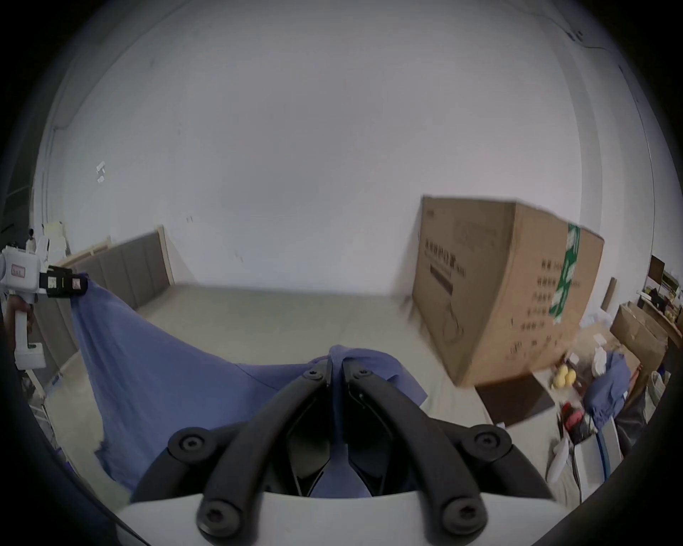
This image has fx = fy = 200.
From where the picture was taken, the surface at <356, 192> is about 866 millimetres away.
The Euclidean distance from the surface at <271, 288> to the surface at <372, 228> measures 593 millimetres.
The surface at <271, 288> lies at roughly 1013 millimetres from the camera.
